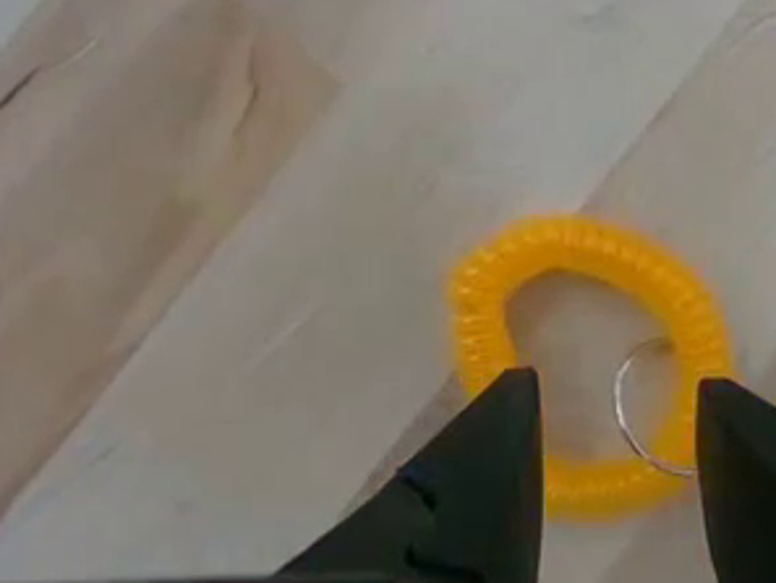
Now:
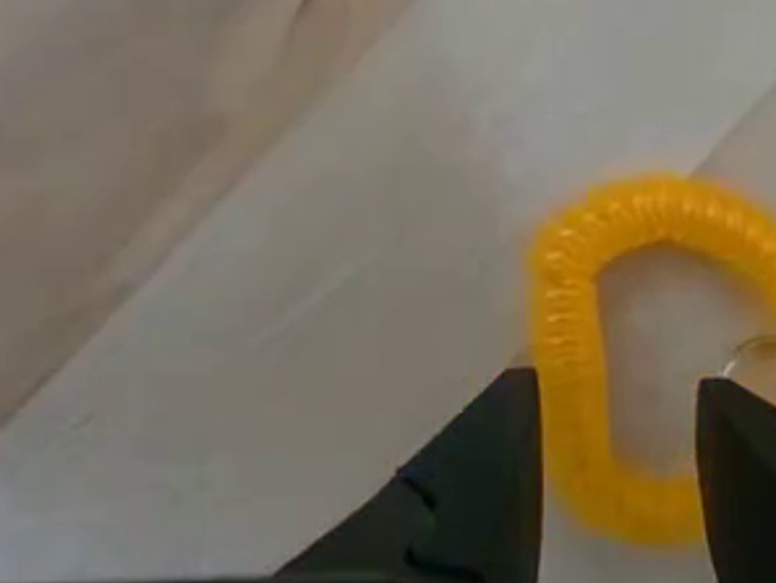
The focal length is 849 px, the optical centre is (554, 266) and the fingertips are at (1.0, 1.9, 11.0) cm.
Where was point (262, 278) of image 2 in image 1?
[237, 328]
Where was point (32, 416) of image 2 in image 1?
[67, 453]
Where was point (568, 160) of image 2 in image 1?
[472, 211]
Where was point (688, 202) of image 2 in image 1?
[569, 237]
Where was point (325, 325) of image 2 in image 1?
[290, 361]
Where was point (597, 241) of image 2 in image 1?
[499, 276]
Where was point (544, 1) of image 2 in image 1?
[443, 82]
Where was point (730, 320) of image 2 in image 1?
[622, 328]
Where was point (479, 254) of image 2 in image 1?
[405, 293]
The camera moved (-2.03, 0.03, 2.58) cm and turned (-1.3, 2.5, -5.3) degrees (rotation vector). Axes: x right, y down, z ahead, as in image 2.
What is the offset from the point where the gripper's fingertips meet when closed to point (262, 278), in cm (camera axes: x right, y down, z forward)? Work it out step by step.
In image 1: (237, 328)
Lens distortion: small
Corrected for the turn = (237, 328) rotated by (1.3, -2.5, 5.3) degrees = (191, 278)
Shift in x = 191 − 262 = -71 px
Pixels from centre = 191 − 554 = -363 px
Depth = (focal length × move right − pixels from centre × move ahead) / shift = (849 × (-2.03) − (-363) × 2.58) / (-71) = (-1723.47 − (-936.54)) / (-71) = -786.93 / (-71) = 11.1 cm
Right of the camera = (x − centre x) × depth / focal length = (262 − 554) × 11.1 / 849 = -3.8 cm
Down from the camera = (y − centre y) × depth / focal length = (278 − 266) × 11.1 / 849 = 0.2 cm
Offset = (right, down, depth) − fingertips = (-3.8, 0.2, 11.1) − (1.0, 1.9, 11.0) = (-4.8, -1.7, 0.1) cm
Between the fingers? maybe
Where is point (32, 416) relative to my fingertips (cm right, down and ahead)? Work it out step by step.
In image 1: (67, 453)
Lens distortion: small
Corrected for the turn = (67, 453) rotated by (1.3, -2.5, 5.3) degrees = (4, 389)
Shift in x = 4 − 32 = -28 px
Pixels from centre = 4 − 554 = -550 px
Depth = (focal length × move right − pixels from centre × move ahead) / shift = (849 × (-2.03) − (-550) × 2.58) / (-28) = (-1723.47 − (-1419)) / (-28) = -304.47 / (-28) = 10.9 cm
Right of the camera = (x − centre x) × depth / focal length = (32 − 554) × 10.9 / 849 = -6.7 cm
Down from the camera = (y − centre y) × depth / focal length = (416 − 266) × 10.9 / 849 = 1.9 cm
Offset = (right, down, depth) − fingertips = (-6.7, 1.9, 10.9) − (1.0, 1.9, 11.0) = (-7.7, 0.0, -0.1) cm
Between the fingers? no
